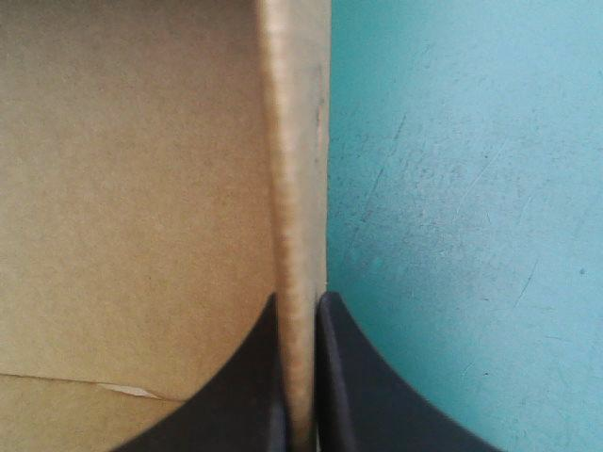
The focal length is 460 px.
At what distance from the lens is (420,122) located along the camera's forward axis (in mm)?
428

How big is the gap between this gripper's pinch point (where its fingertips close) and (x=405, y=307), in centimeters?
28.5

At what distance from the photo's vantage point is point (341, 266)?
412mm

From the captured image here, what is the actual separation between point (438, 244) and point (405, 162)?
0.262 feet

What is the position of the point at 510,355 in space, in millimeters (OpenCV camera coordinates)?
(161, 116, 359)

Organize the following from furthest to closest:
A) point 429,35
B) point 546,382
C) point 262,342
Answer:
point 429,35
point 546,382
point 262,342

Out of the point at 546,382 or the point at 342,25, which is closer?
the point at 546,382

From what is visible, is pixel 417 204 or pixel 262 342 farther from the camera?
pixel 417 204

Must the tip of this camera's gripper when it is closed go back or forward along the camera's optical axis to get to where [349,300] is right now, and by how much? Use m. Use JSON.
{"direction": "forward", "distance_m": 0.280}

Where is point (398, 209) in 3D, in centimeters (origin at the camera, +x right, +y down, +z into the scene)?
(8.7, 0.5, 41.2)

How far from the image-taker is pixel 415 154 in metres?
0.421

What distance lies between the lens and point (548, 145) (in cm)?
39.3

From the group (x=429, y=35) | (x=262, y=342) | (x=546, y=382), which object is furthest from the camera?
(x=429, y=35)

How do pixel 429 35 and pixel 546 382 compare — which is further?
pixel 429 35

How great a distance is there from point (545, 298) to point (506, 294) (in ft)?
0.089

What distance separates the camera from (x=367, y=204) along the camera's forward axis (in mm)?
421

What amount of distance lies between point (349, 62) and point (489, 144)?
157mm

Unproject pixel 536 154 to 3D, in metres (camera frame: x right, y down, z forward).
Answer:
(0.198, -0.041, 0.393)

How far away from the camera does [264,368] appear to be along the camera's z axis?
83 millimetres

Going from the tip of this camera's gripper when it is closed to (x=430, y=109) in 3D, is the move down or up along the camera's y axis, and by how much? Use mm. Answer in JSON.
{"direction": "up", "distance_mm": 119}

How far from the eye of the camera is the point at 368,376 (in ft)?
0.269

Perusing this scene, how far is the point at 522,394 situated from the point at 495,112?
23.1cm

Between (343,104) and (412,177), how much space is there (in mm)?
101

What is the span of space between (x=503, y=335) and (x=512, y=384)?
35 mm

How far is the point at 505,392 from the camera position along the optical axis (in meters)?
0.354

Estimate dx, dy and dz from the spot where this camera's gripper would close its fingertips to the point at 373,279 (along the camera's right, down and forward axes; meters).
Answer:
(0.062, 0.033, 0.279)

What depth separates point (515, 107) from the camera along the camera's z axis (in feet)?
1.339
